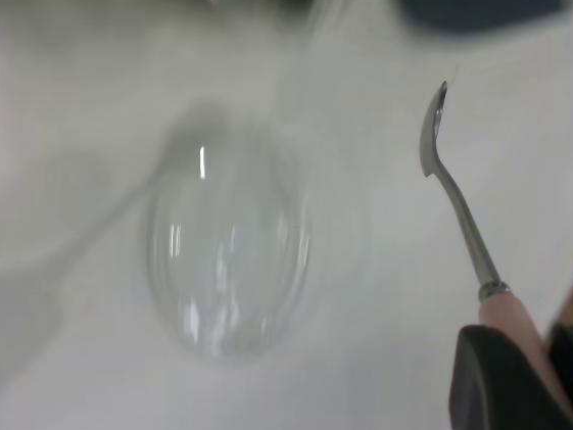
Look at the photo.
sensor-to-pixel (275, 231) distance (inches) ... 11.3
sensor-to-pink spoon located at (460, 207) distance (inches) ... 17.5
sensor-to-pixel (379, 198) distance (inches) ... 14.2
sensor-to-pixel (55, 32) distance (inches) ... 7.9
sensor-to-pixel (499, 15) distance (inches) ... 12.7
